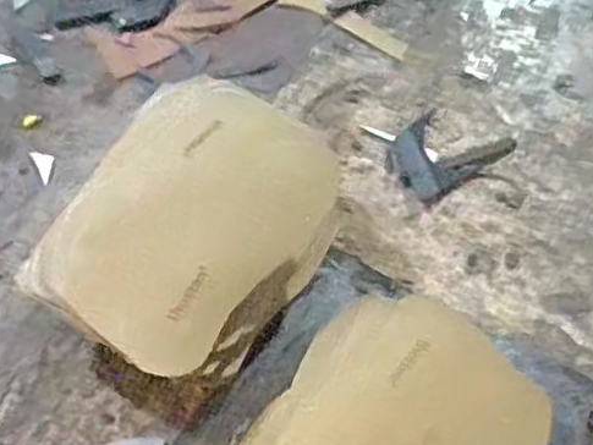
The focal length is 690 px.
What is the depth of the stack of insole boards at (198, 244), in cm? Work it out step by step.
Edge pixels: (282, 111), (105, 345)
Actual size ≈ 27.1 cm
Size in pixels = √((282 − 105)² + (345 − 111)²) = 293 px
Distance from the camera = focal length × actual size / size in pixels = 690 × 27.1 / 293 = 63.8 cm
